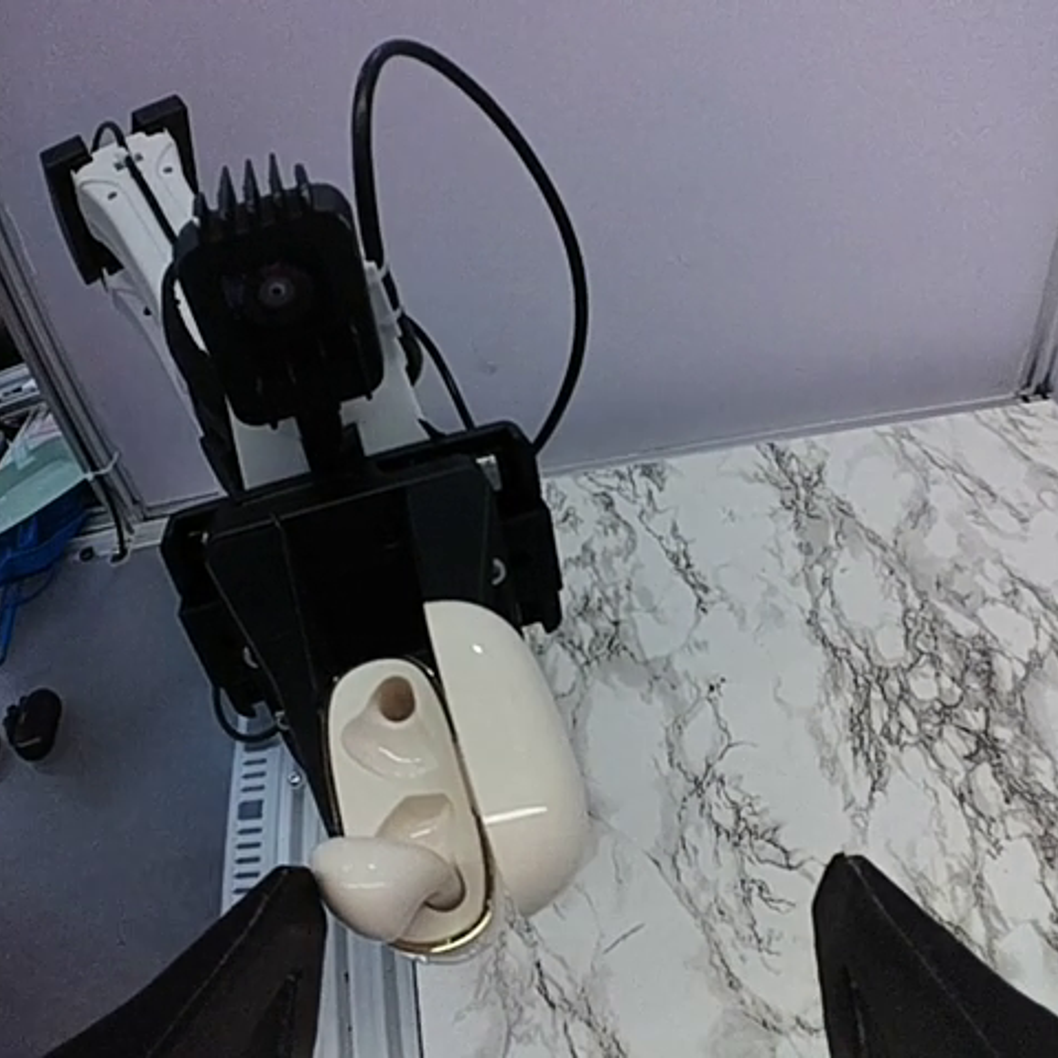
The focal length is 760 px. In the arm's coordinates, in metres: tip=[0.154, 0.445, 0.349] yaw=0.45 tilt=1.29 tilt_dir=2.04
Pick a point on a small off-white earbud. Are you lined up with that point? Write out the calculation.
Small off-white earbud: at (375, 880)
Spot straight below the gripper: below the image
Error right in the image ≈ -0.027 m
Error up in the image ≈ 0.003 m
Image right, in the arm's axes = (cos(yaw), sin(yaw)) = (cos(0.45), sin(0.45)) = (0.900, 0.435)
Image up, in the arm's axes = (-sin(yaw), cos(yaw)) = (-0.435, 0.900)
Move = error right × image right + error up × image up = -0.027 × (0.900, 0.435) + 0.003 × (-0.435, 0.900) = (-0.026, -0.009) m
Target = tip + move = (0.154, 0.445) + (-0.026, -0.009) = (0.128, 0.436) m
Distance to move = √((-0.026)² + (-0.009)²) = 0.028 m
Lined up (within 0.02 m)? 0.028 ≥ 0.02, so no
